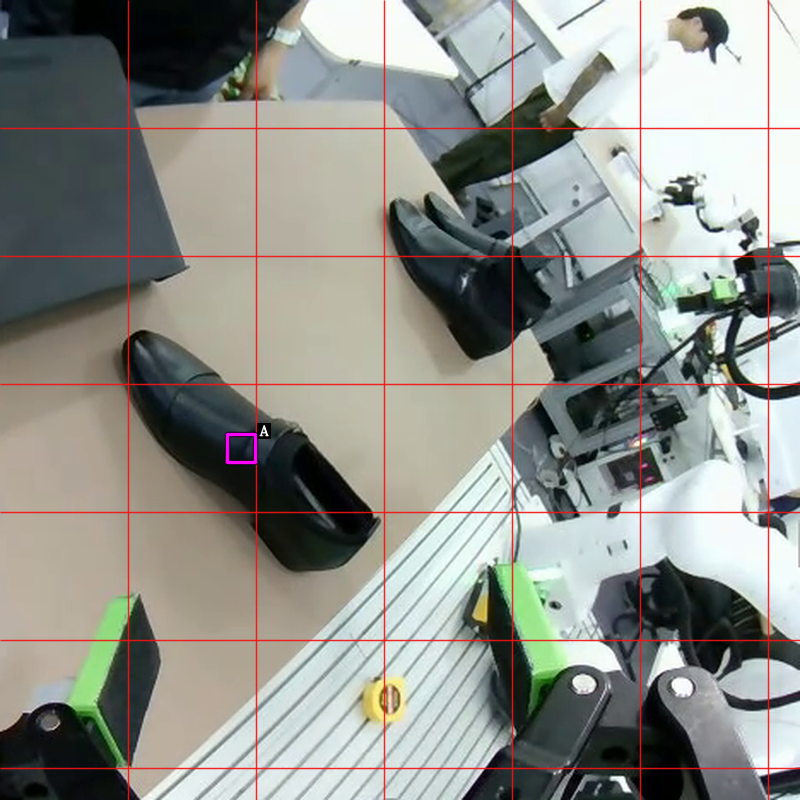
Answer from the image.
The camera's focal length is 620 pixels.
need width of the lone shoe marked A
0.077 m
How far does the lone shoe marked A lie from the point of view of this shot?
0.500 m
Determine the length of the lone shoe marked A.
0.269 m
